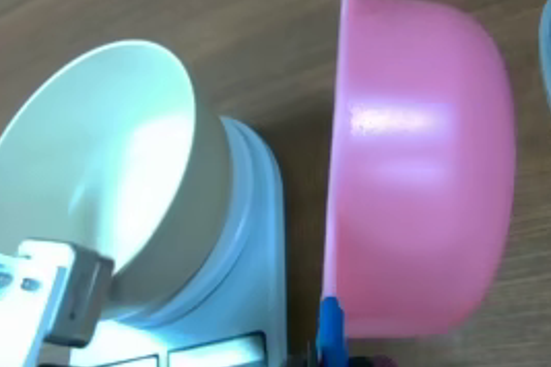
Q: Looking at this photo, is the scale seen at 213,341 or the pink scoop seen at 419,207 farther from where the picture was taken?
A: The scale.
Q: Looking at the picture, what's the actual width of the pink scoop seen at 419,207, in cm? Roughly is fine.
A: 3 centimeters.
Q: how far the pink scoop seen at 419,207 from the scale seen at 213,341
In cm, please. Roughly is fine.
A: 30 centimeters.
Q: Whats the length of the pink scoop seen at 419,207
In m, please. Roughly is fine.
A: 0.06 meters.
